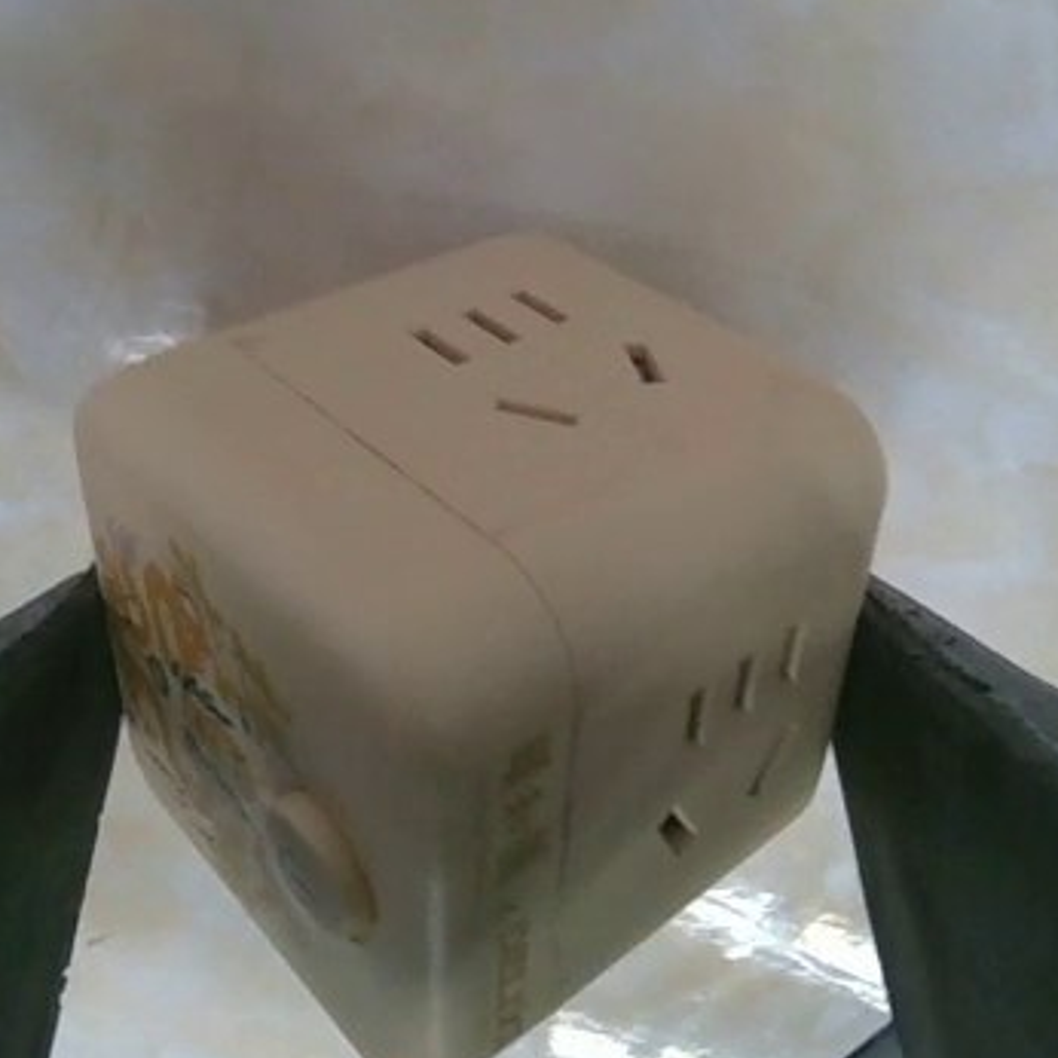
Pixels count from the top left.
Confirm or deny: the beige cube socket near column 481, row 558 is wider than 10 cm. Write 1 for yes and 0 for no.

0

